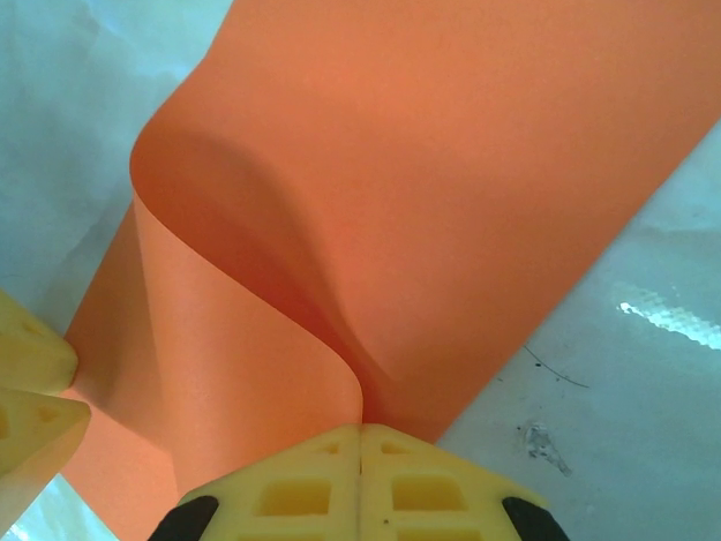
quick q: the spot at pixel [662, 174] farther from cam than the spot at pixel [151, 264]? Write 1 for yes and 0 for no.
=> 0
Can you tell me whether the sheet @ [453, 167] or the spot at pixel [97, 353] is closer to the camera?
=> the sheet @ [453, 167]
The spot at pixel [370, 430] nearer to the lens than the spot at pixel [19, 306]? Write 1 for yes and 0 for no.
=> 1
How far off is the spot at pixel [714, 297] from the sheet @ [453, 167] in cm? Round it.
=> approximately 5 cm
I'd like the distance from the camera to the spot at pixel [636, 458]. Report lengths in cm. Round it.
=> approximately 8 cm
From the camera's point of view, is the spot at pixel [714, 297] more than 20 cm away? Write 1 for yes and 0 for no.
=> 0
